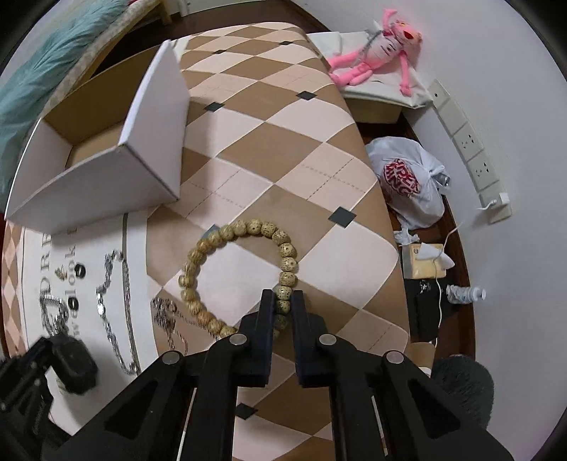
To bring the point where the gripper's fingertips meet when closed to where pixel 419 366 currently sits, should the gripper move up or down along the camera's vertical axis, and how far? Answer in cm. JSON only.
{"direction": "down", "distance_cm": 10.3}

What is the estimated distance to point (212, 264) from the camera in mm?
131

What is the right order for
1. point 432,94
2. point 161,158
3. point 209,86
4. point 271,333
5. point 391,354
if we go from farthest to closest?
point 432,94 → point 209,86 → point 161,158 → point 271,333 → point 391,354

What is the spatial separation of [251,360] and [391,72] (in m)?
0.835

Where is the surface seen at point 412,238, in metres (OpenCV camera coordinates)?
(0.382, -0.009, 0.559)

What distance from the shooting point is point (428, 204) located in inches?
18.61

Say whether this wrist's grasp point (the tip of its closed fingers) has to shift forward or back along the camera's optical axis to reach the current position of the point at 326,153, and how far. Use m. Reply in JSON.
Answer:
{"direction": "forward", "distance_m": 0.020}

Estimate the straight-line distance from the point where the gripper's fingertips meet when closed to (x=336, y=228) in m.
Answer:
0.057

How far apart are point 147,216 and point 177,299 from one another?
2.57 inches

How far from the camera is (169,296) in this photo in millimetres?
126

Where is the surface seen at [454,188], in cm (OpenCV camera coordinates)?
(52.0, -15.9, 49.0)

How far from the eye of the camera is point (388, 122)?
596 mm

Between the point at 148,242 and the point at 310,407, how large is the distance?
15.8cm

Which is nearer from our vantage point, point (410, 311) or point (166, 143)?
point (166, 143)

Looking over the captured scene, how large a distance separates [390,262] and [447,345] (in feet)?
2.247

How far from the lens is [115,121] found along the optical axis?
15.5cm

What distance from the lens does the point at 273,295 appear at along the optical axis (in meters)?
0.120

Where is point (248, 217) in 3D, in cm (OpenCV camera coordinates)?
(-2.1, -1.5, 13.8)

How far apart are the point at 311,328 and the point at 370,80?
731 mm

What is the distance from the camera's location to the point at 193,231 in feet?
0.446

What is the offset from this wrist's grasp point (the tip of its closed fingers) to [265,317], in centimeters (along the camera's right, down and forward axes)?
(-0.8, -0.3, -3.7)

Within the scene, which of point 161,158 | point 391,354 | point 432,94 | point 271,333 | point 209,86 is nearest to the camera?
point 391,354

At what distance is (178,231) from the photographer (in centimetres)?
13.6

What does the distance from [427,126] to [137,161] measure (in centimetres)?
76.4

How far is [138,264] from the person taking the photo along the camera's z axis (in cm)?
13.0

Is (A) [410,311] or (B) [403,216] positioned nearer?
(A) [410,311]

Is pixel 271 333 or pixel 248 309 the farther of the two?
pixel 248 309
